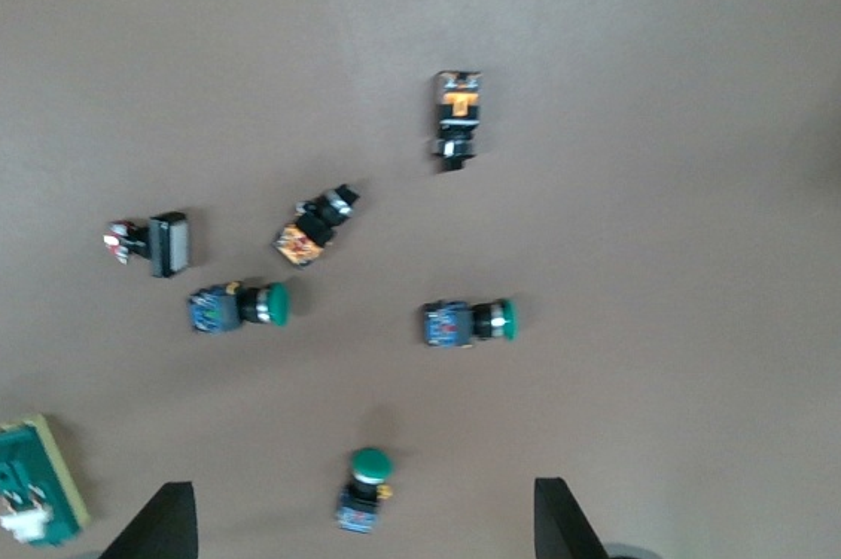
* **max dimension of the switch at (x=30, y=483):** 12.2 cm
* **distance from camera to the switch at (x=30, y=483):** 50.2 cm
